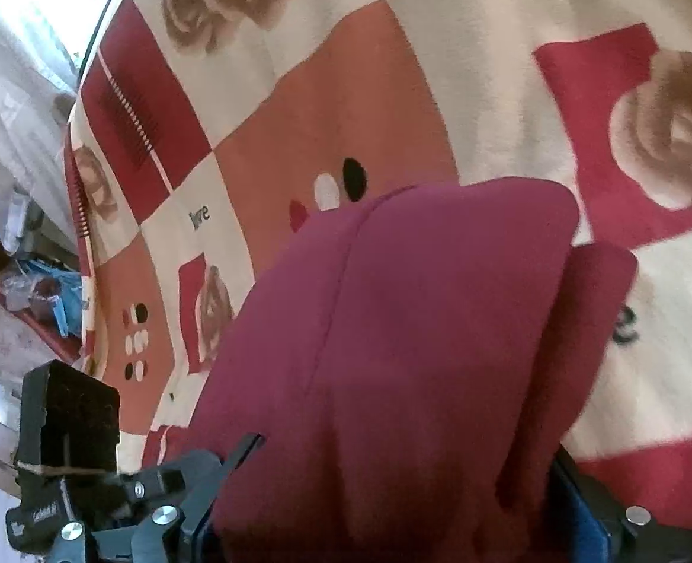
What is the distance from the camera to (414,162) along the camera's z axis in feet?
0.807

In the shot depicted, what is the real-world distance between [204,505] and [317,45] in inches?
12.28

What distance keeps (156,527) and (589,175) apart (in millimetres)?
227

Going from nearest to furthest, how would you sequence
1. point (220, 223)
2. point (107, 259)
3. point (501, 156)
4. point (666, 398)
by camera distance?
1. point (666, 398)
2. point (501, 156)
3. point (220, 223)
4. point (107, 259)

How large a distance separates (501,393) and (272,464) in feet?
0.216

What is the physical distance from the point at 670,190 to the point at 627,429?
0.120 metres

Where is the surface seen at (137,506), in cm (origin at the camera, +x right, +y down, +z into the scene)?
(-9.2, 8.8, 11.4)

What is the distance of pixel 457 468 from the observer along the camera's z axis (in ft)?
0.263

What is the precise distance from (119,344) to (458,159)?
68.9 centimetres

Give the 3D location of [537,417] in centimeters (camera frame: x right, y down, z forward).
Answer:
(5.4, 3.8, 8.8)

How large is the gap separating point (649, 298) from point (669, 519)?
3.19 inches

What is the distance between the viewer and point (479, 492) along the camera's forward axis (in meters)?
0.077

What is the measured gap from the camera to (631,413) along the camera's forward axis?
0.084 metres

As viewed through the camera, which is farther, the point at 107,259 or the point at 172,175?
the point at 107,259

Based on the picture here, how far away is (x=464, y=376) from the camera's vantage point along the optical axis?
0.297 feet

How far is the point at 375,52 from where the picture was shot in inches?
9.36

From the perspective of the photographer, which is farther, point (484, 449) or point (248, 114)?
point (248, 114)

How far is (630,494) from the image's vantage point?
67 millimetres

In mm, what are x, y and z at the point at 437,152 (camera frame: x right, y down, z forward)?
(59, -89, 232)

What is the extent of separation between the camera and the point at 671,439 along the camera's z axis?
0.068 m

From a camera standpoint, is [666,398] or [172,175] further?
[172,175]

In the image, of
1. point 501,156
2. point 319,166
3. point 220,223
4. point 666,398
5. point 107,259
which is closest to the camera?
point 666,398

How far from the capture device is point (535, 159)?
181mm
